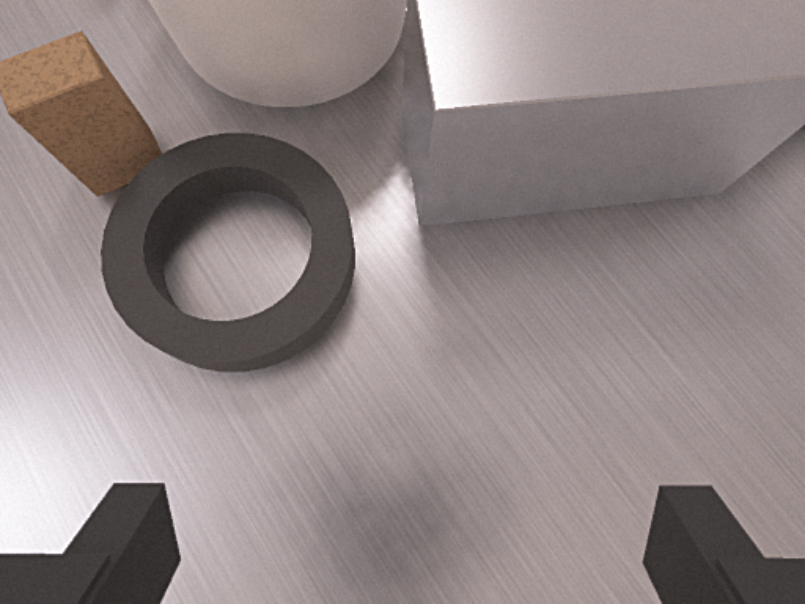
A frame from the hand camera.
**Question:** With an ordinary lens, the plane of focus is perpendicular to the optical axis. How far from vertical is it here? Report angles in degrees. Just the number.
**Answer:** 73

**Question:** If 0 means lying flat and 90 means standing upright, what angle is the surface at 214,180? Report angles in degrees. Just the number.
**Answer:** 90

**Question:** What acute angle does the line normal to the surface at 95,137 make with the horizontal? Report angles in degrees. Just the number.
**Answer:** 0

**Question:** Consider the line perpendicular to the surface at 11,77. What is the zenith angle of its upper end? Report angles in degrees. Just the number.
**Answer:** 0

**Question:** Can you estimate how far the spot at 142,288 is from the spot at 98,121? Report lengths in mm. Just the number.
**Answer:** 75

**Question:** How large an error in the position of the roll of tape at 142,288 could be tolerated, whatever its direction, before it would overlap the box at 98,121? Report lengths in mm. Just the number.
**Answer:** 10

